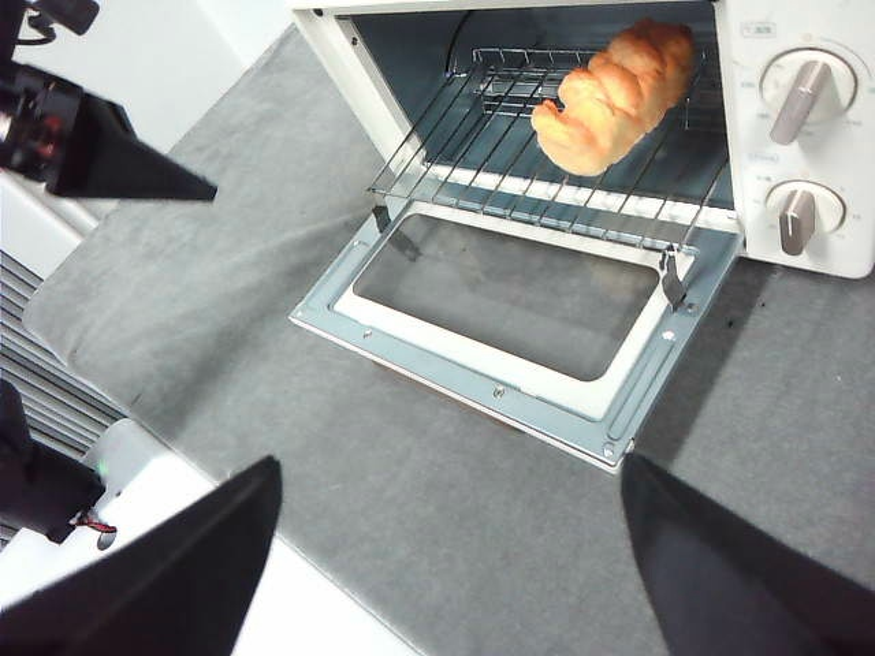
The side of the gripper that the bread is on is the right.
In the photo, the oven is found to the right of the gripper.
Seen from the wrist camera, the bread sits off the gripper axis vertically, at 6.5 centimeters up.
